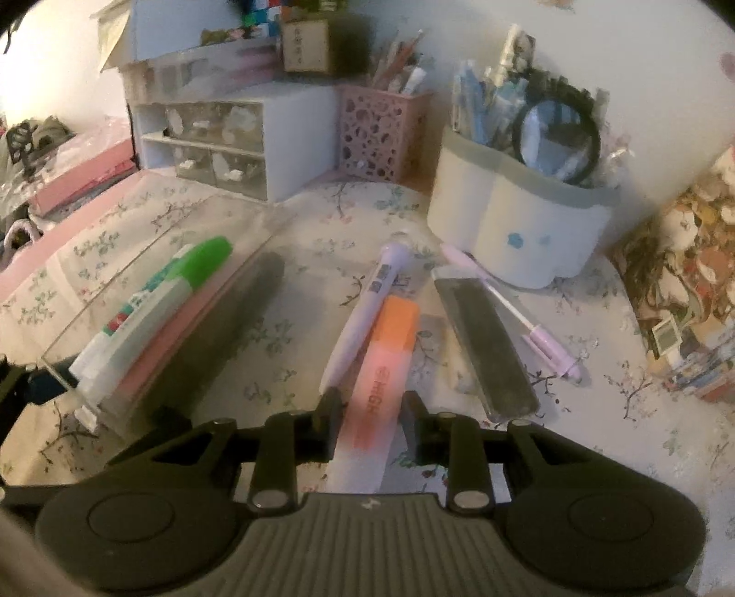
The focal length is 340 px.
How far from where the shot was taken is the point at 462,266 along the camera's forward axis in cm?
22.1

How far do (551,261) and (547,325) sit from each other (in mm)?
45

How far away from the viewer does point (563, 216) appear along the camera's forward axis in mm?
181

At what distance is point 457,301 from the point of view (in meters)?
0.199

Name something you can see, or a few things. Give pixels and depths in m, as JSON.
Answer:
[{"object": "floral tablecloth", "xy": [620, 436], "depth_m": 0.157}, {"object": "orange-capped pink highlighter", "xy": [385, 363], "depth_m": 0.155}]

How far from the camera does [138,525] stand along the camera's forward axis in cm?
3.9

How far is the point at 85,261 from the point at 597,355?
1.337ft

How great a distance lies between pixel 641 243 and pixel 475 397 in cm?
25.2

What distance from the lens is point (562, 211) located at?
0.587 ft

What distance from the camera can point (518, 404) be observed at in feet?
0.519

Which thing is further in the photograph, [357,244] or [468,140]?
[357,244]

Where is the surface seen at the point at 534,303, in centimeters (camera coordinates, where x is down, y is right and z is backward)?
(-1.1, 11.9, -22.7)

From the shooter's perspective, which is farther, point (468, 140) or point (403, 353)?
point (468, 140)

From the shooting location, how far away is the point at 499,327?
18.9 cm

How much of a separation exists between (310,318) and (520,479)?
0.156 meters

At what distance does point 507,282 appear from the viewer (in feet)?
0.759

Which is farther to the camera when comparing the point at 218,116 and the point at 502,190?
the point at 218,116

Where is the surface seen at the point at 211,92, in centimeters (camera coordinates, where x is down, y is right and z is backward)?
(-20.0, -14.0, -23.0)
